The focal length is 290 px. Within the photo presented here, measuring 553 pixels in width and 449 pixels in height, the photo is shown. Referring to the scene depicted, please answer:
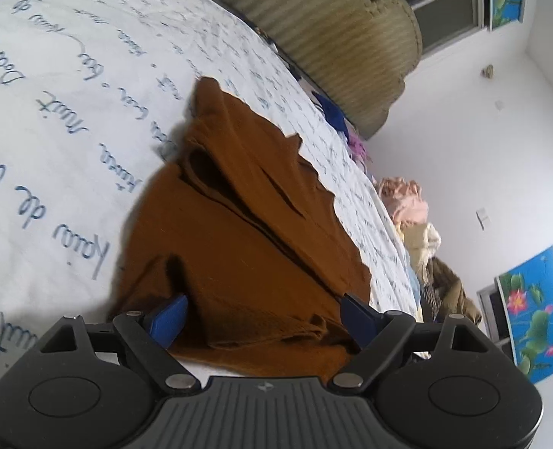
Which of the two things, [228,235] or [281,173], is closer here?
[228,235]

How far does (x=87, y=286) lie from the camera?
130mm

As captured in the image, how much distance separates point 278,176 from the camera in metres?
0.38

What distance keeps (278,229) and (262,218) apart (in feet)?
0.09

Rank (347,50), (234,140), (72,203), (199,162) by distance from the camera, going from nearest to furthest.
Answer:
(72,203)
(199,162)
(234,140)
(347,50)

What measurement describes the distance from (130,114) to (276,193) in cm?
19.8

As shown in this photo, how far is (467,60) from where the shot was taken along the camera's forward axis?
169.3 cm

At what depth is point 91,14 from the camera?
7.30 inches

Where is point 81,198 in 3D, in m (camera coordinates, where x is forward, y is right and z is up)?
(0.147, -0.120, 0.016)

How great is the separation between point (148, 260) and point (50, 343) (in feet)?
0.35

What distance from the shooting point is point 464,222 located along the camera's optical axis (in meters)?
2.08

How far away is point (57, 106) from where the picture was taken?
14.0cm

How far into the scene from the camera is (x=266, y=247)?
29.7 centimetres

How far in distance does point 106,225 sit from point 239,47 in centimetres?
48.9

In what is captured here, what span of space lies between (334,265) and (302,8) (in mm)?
1191

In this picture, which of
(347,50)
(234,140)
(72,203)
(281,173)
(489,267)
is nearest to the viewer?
(72,203)

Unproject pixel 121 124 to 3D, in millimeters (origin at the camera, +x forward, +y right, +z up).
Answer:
(191, -120, 79)

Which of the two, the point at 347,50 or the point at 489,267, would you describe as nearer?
the point at 347,50

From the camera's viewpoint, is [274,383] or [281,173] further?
[281,173]

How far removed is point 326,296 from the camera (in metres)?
0.37

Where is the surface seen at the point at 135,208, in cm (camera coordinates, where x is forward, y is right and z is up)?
(18.2, -9.8, 1.1)

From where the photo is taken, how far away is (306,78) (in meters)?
1.42

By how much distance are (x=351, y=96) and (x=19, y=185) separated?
2.01 m
